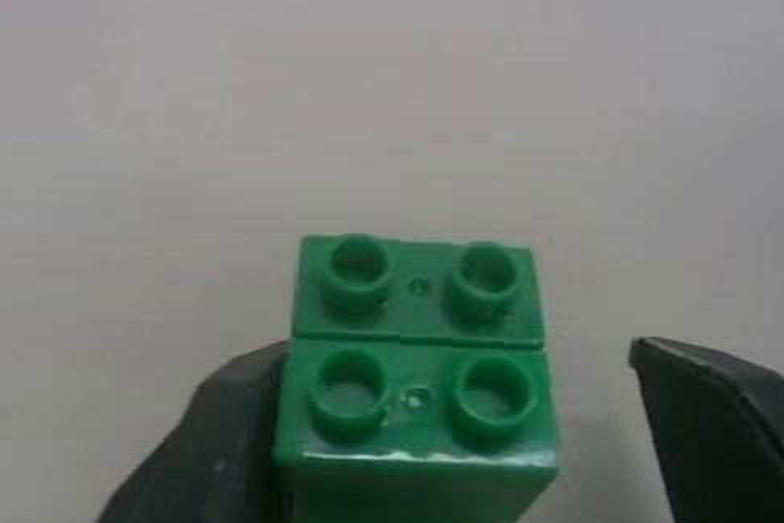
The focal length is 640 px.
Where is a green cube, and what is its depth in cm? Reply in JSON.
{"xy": [420, 433], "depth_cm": 7.5}
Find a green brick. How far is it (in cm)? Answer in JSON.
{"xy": [365, 287], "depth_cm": 8.1}
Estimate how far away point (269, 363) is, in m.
0.089
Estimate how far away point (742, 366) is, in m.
0.079
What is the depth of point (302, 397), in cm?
7.7
